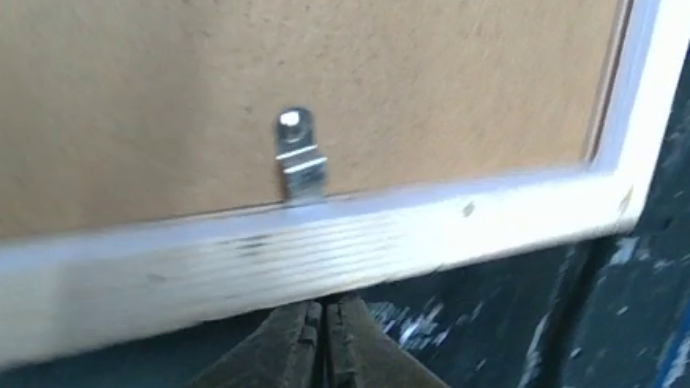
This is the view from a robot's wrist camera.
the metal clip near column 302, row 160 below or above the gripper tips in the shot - above
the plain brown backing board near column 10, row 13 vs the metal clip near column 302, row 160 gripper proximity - the metal clip
